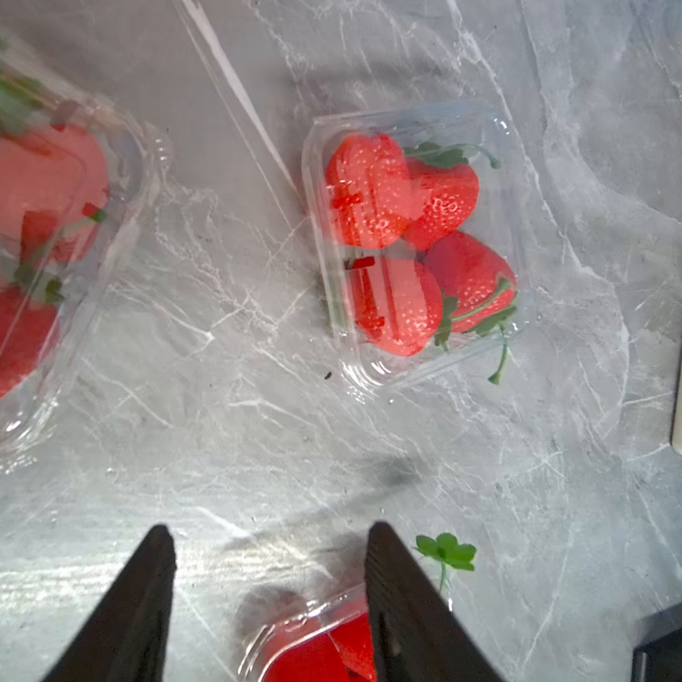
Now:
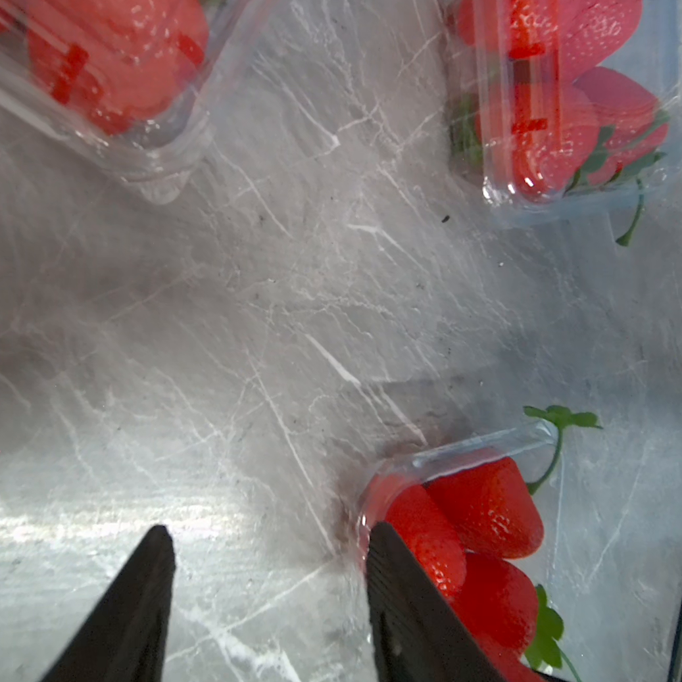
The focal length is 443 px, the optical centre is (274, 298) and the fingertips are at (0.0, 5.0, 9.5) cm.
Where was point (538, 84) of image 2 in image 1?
[375, 285]
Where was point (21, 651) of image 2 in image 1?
out of view
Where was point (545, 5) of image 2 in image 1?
[373, 218]
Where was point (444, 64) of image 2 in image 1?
[312, 246]
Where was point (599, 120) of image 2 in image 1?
[444, 296]
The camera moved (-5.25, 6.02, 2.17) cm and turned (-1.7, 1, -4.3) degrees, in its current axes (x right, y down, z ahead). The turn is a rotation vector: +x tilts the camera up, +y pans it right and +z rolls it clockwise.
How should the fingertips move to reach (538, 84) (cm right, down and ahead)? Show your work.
Same point in image 1: (375, 285)
Lens distortion: small
Corrected for the turn = (375, 285) rotated by (1.7, -1, 4.3) degrees = (368, 279)
Disparity in y = 279 - 84 = 195 px
Pixels from centre = 279 - 298 = -19 px
Depth = (focal length × move down - pixels from centre × move ahead) / disparity = (443 × 6.02 - (-19) × 2.17) / 195 = (2666.86 - (-41.23)) / 195 = 2708.09 / 195 = 13.9 cm
Right of the camera ≈ 8.3 cm
Down from the camera ≈ -6.3 cm
From the fingertips = (right, down, depth) - fingertips = (8.3, -6.3, 13.9) - (0.0, 5.0, 9.5) = (8.3, -11.3, 4.4) cm
Between the fingers? no
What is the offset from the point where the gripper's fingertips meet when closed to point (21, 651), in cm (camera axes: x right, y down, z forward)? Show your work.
Same point in image 1: out of view, so can't triangulate
Depth by eye ≈ 13.2 cm
Right of the camera ≈ -7.6 cm
Down from the camera ≈ 9.9 cm
From the fingertips = (right, down, depth) - fingertips = (-7.6, 9.9, 13.2) - (0.0, 5.0, 9.5) = (-7.6, 4.9, 3.7) cm
Between the fingers? no
